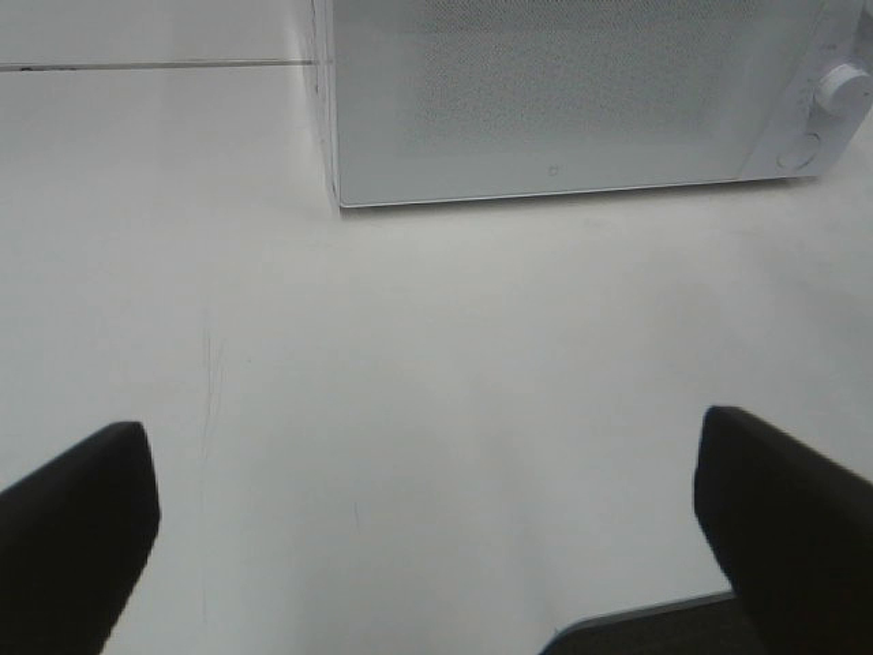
TCP correction for the microwave at pixel (544, 96)	Right 86 mm, up 35 mm
forward reach from fingertips to the microwave at pixel (544, 96)	408 mm
